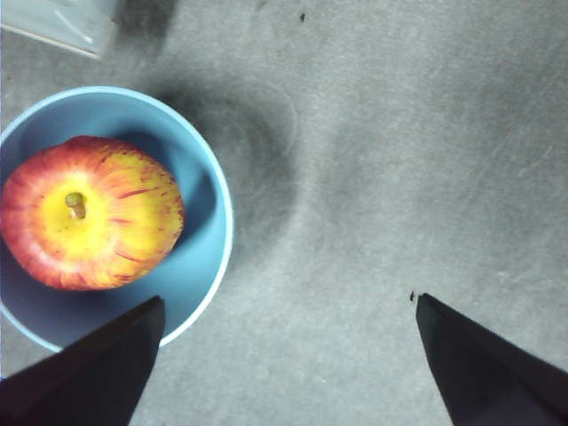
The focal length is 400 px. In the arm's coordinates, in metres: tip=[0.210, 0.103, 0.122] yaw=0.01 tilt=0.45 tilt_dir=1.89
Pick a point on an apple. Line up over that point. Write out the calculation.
Apple: at (91, 213)
Going straight down, the gripper lands at: (317, 275)
Offset right in the image: about -0.092 m
Offset up in the image: about 0.030 m
Image right, in the arm's axes = (cos(yaw), sin(yaw)) = (cos(0.01), sin(0.01)) = (1.000, 0.010)
Image up, in the arm's axes = (-sin(yaw), cos(yaw)) = (-0.010, 1.000)
Move = offset right * image right + offset up * image up = -0.092 * (1.000, 0.010) + 0.030 * (-0.010, 1.000) = (-0.092, 0.029) m
Goal = tip + move = (0.210, 0.103) + (-0.092, 0.029) = (0.118, 0.132) m
Length of the move = sqrt((-0.092)^2 + 0.029^2) = 0.096 m
Lined up before the move (within 0.02 m)? 0.096 >= 0.02, so no
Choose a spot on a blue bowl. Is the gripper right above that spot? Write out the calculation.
Blue bowl: at (54, 317)
Going straight down, the gripper lands at: (317, 275)
Offset right in the image: about -0.119 m
Offset up in the image: about -0.018 m
Image right, in the arm's axes = (cos(yaw), sin(yaw)) = (cos(0.01), sin(0.01)) = (1.000, 0.010)
Image up, in the arm's axes = (-sin(yaw), cos(yaw)) = (-0.010, 1.000)
Move = offset right * image right + offset up * image up = -0.119 * (1.000, 0.010) + (-0.018) * (-0.010, 1.000) = (-0.119, -0.019) m
Goal = tip + move = (0.210, 0.103) + (-0.119, -0.019) = (0.091, 0.084) m
Length of the move = sqrt((-0.119)^2 + (-0.019)^2) = 0.121 m
Lined up (within 0.02 m)? 0.121 >= 0.02, so no
